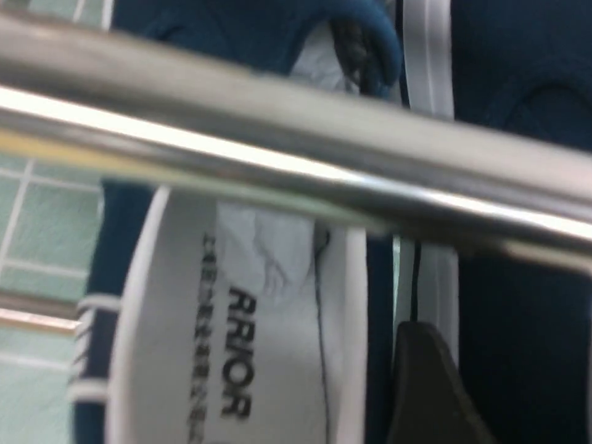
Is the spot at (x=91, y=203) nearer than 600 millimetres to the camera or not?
Yes
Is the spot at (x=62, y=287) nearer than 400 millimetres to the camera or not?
Yes
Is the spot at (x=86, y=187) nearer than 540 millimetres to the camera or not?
Yes
